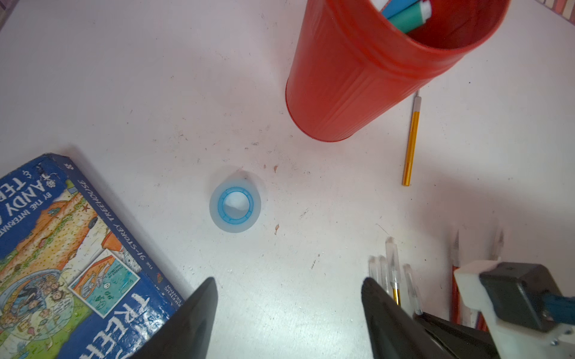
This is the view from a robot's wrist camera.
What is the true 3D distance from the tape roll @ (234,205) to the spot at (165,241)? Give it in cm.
7.4
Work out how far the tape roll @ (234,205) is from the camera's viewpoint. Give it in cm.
21.5
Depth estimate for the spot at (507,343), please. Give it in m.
0.142
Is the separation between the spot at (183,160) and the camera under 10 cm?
no
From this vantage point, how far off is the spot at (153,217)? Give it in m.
0.202
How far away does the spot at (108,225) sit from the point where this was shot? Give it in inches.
6.9
